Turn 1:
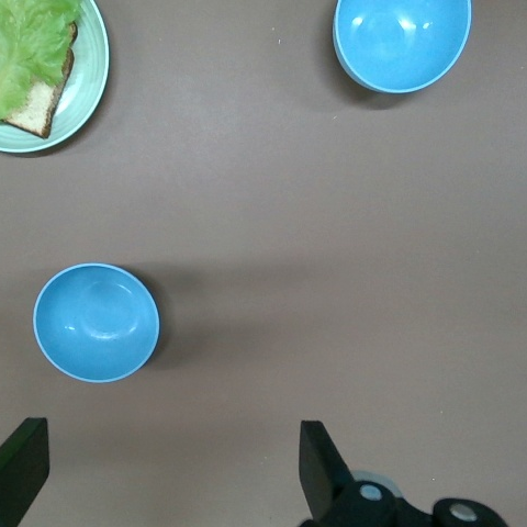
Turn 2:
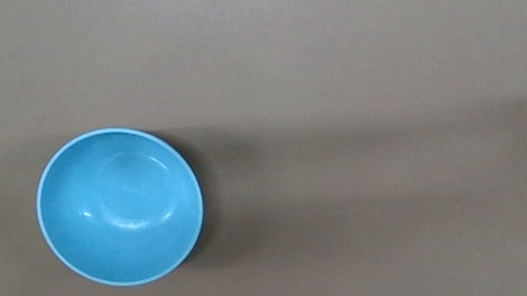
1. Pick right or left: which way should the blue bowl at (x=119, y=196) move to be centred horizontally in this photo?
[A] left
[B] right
B
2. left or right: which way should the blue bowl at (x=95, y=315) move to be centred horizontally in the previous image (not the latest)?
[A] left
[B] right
B
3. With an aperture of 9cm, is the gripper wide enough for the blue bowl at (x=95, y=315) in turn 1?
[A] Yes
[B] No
B
